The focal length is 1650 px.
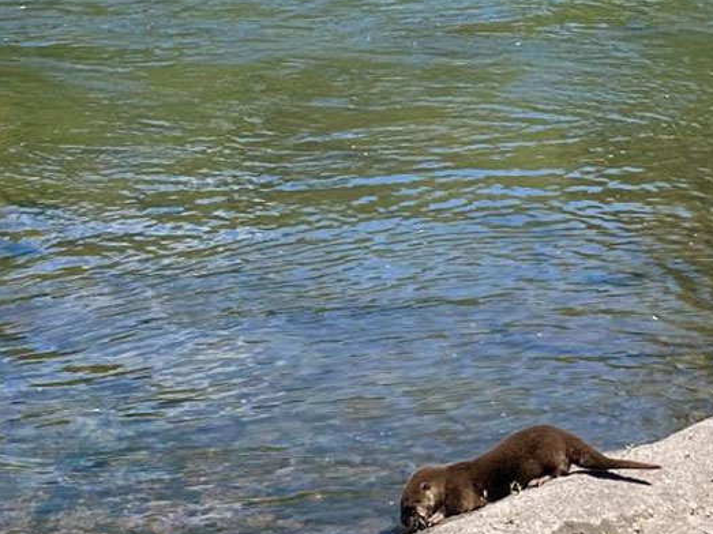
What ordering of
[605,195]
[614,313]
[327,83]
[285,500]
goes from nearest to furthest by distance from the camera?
1. [285,500]
2. [614,313]
3. [605,195]
4. [327,83]

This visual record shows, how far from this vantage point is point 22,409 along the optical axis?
809cm

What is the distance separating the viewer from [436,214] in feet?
34.2

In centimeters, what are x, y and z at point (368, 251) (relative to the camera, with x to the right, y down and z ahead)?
(8, -10, 987)

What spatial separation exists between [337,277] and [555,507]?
353cm

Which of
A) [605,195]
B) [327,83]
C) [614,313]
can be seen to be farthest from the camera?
[327,83]

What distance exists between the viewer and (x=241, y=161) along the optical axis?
11.8 metres

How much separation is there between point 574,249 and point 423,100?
3607mm

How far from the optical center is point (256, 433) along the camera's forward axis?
7665 millimetres

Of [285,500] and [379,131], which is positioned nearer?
[285,500]

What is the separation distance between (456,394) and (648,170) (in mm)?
3569

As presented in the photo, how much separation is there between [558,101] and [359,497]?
619 cm

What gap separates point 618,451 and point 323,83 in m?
7.07

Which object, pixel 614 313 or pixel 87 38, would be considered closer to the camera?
pixel 614 313

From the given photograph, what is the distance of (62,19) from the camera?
52.7 feet

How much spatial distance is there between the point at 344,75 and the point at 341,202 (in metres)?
3.19

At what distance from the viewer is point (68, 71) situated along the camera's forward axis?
14270 mm

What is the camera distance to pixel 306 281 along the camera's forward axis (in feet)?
31.0

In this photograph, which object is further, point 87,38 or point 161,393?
point 87,38

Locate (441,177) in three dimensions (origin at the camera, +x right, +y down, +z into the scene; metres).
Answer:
(0.57, -0.60, 11.11)

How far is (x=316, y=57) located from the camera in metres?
14.3

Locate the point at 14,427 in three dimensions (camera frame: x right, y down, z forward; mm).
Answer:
(-1564, 729, 7911)

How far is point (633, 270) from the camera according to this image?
921 centimetres
